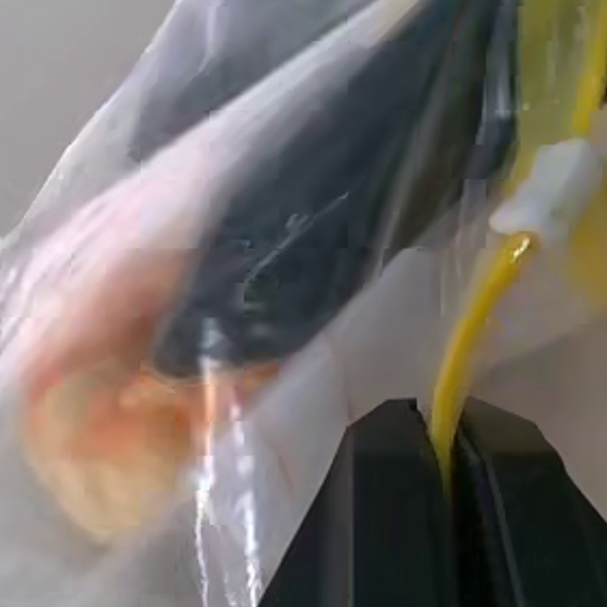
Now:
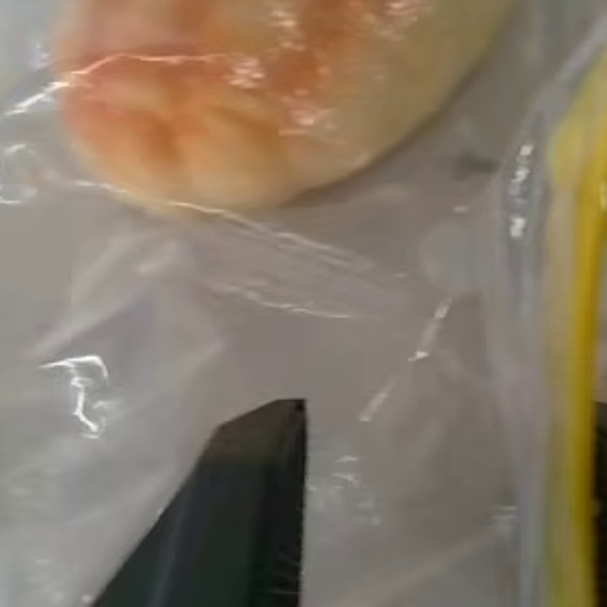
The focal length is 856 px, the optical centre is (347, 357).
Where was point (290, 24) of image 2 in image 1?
hidden
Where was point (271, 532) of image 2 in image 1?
on the gripper
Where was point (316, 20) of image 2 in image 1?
hidden
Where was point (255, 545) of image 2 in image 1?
on the gripper
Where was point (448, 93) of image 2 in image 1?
out of view
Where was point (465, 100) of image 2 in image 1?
out of view
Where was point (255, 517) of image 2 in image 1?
on the gripper
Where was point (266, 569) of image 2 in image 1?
on the gripper
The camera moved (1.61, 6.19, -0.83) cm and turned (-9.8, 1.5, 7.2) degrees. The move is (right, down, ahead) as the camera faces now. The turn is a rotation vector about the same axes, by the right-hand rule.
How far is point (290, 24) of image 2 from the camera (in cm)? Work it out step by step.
Same point in image 1: hidden, so can't triangulate
Depth ≈ 14.5 cm
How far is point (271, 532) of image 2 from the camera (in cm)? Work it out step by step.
Same point in image 1: it moves with the camera, so can't triangulate
Depth ≈ 7.0 cm
